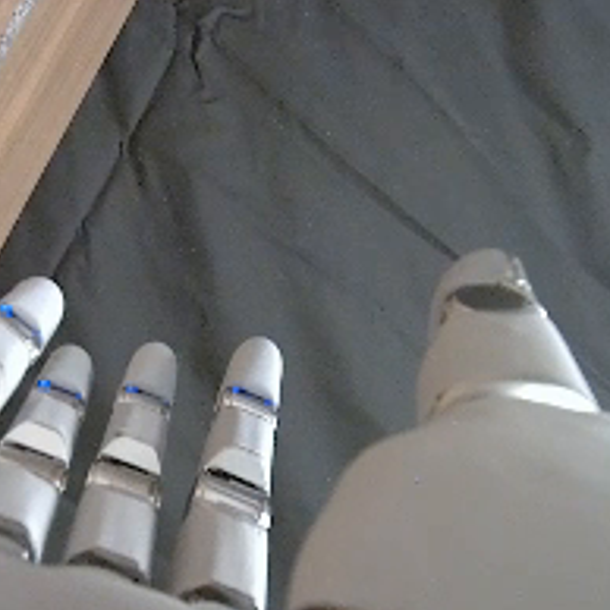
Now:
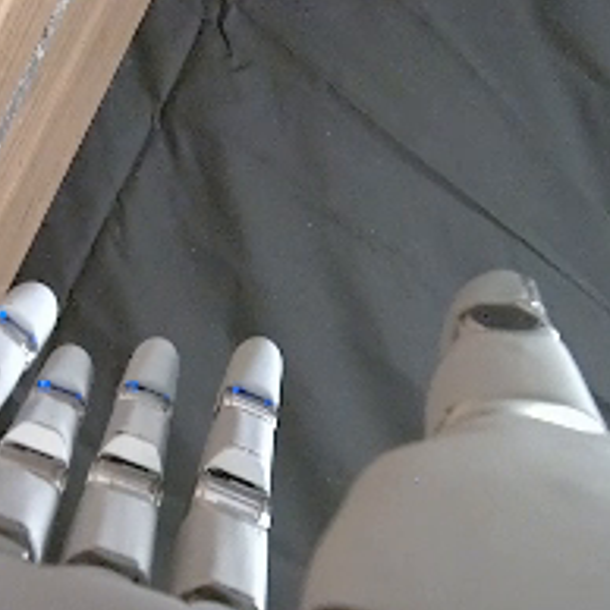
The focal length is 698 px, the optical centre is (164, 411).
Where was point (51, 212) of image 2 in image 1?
[12, 239]
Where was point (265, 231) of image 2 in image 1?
[233, 265]
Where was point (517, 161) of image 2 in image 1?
[487, 207]
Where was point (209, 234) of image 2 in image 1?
[175, 266]
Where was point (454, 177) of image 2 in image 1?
[425, 220]
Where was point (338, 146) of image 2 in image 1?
[309, 183]
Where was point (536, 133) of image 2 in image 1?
[506, 180]
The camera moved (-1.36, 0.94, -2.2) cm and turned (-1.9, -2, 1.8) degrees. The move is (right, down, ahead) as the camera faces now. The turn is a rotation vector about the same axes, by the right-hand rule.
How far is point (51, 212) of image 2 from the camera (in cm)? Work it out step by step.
Match in image 1: (12, 239)
Lens distortion: small, but non-square pixels can throw off triangulation
Depth by eye ≈ 61.5 cm
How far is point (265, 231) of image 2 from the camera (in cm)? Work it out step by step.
Match in image 1: (233, 265)
Lens distortion: small, but non-square pixels can throw off triangulation
Depth by eye ≈ 65.0 cm
